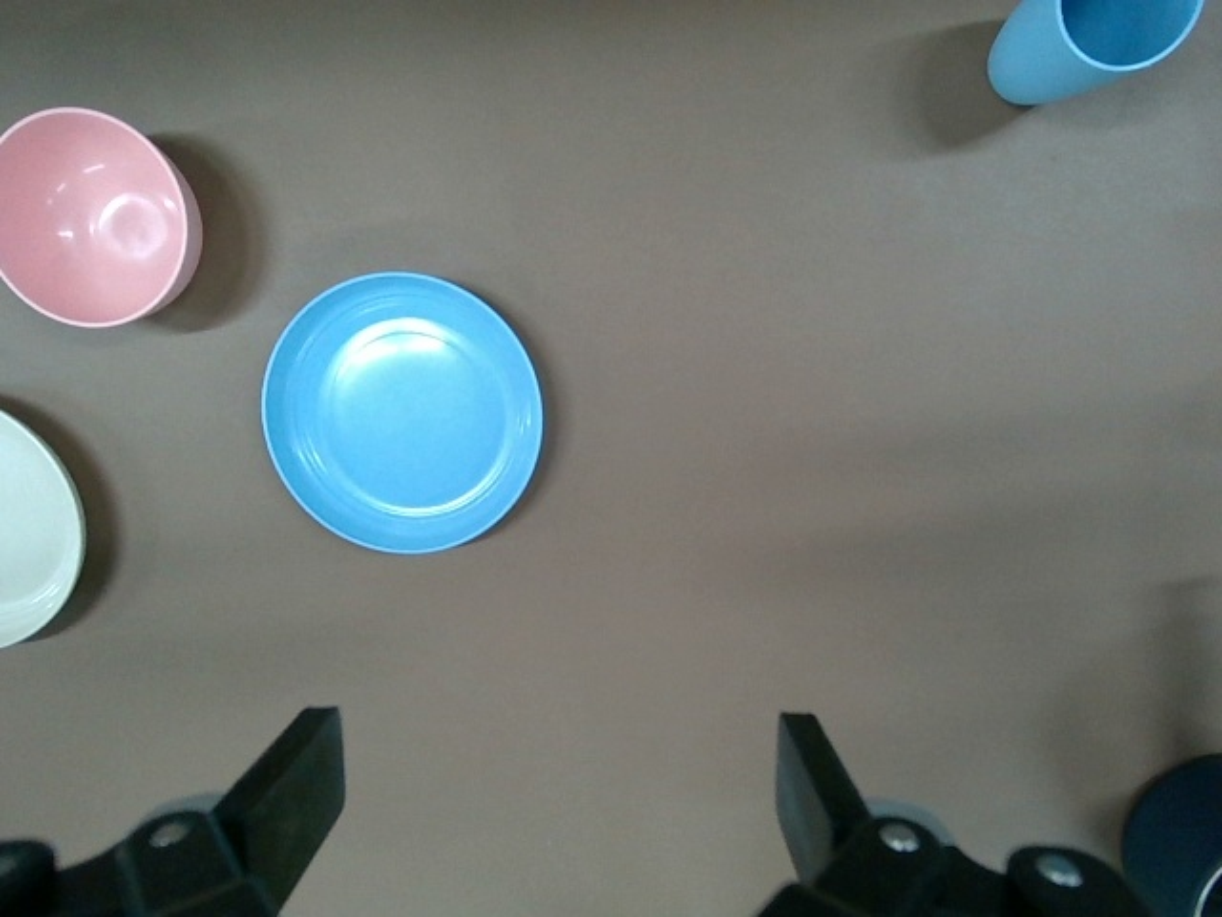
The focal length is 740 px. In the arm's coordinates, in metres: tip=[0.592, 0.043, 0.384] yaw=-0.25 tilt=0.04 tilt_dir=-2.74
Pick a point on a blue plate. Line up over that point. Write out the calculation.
Blue plate: at (405, 411)
Where the gripper would land: (613, 469)
Gap right in the picture: about -0.150 m
Gap up in the picture: about 0.044 m
Picture right, in the arm's axes = (cos(yaw), sin(yaw)) = (cos(-0.25), sin(-0.25)) = (0.969, -0.247)
Picture up, in the arm's axes = (-sin(yaw), cos(yaw)) = (0.247, 0.969)
Move = gap right * picture right + gap up * picture up = -0.150 * (0.969, -0.247) + 0.044 * (0.247, 0.969) = (-0.134, 0.080) m
Target = tip + move = (0.592, 0.043) + (-0.134, 0.080) = (0.458, 0.123) m
Distance to move = sqrt((-0.134)^2 + 0.080^2) = 0.156 m
Lined up before moving (within 0.02 m)? 0.156 >= 0.02, so no
